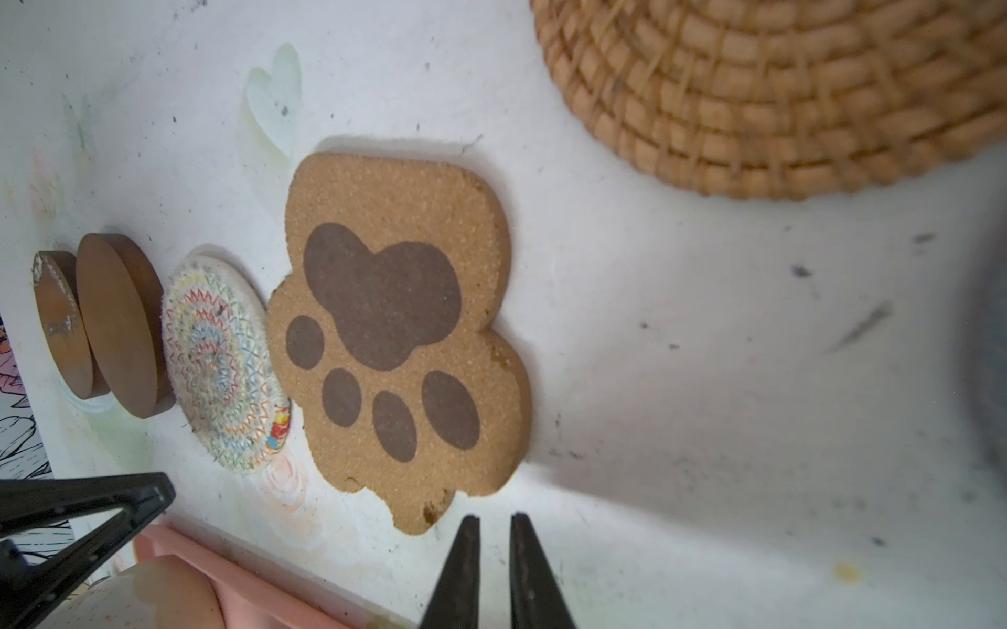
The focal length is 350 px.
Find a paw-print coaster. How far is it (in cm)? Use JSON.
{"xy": [396, 368], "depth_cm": 11.8}
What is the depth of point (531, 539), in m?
0.083
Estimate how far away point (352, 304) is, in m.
0.122
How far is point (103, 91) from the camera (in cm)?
19.0
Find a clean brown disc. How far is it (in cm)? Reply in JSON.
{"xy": [120, 291], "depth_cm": 20.3}
